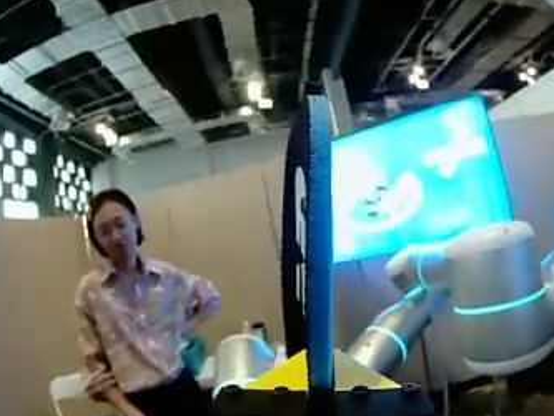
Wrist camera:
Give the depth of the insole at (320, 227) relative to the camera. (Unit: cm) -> 9
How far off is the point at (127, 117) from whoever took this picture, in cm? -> 651
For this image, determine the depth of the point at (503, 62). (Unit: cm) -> 522
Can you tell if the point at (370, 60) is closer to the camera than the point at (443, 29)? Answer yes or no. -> no
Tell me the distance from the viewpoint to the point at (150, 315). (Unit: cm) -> 108
